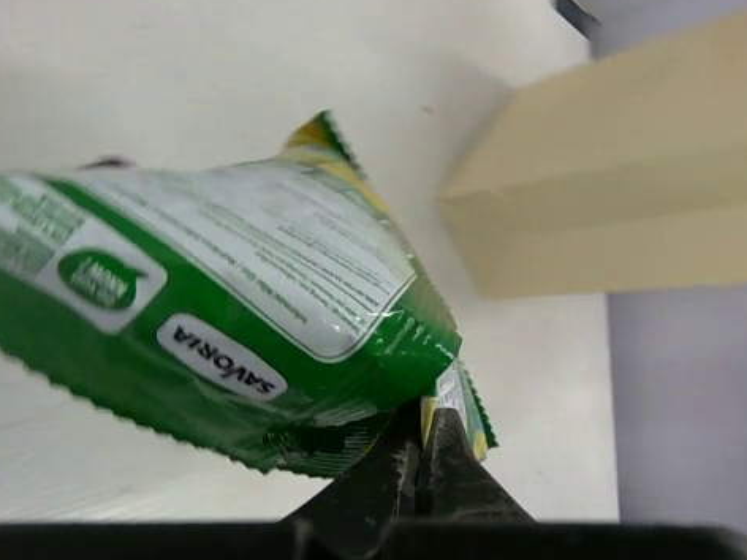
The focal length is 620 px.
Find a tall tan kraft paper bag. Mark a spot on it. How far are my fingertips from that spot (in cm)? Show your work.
Where the fingertips would meet: pixel (431, 420), depth ≈ 14.9 cm
Tall tan kraft paper bag: pixel (663, 163), depth ≈ 42.0 cm
Ahead = object depth - fingertip depth = 42.0 - 14.9 = 27.1 cm
Right of the fingertips ≈ 14.8 cm
Down from the fingertips ≈ -14.4 cm
Total distance = sqrt(ahead^2 + right^2 + down^2) = sqrt(27.1^2 + 14.8^2 + (-14.4)^2) = 34.1 cm
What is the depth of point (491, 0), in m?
0.592
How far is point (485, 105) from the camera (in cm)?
57.5
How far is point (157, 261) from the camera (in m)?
0.105
